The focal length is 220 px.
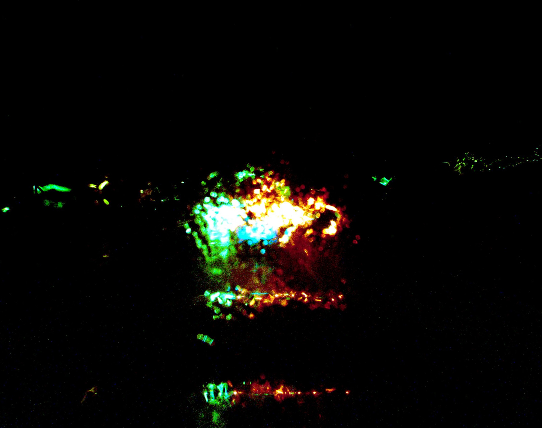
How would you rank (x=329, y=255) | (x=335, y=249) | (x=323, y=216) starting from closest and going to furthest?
(x=329, y=255), (x=335, y=249), (x=323, y=216)

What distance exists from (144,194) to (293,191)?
33832 millimetres

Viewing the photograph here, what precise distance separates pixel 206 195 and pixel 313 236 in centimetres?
4696

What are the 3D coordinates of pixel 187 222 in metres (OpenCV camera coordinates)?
(-8.25, 0.87, 21.99)

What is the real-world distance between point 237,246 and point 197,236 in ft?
16.4

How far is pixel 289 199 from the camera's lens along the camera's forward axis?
52.5m

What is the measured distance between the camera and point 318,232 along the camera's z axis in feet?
39.2

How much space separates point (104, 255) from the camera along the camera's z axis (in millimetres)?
7495

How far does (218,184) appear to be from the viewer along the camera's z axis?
1756 centimetres

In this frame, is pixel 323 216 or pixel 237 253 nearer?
pixel 237 253

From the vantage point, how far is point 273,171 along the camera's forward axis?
5180 centimetres

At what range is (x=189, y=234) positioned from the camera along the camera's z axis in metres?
13.1

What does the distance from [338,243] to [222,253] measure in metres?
4.65

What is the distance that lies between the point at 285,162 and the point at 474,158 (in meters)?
36.9

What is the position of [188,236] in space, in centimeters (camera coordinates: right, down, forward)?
(-440, 118, 1188)

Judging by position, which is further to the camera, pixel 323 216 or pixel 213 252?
pixel 323 216

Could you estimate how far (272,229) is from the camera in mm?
7863

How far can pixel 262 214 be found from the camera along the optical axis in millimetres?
7854

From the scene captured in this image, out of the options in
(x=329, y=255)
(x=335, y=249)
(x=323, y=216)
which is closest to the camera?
(x=329, y=255)

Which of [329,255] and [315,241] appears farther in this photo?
[315,241]

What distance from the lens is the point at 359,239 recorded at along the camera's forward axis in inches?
402

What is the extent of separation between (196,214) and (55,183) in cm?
1691

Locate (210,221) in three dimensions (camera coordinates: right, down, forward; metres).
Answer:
(-7.68, 0.94, 28.53)
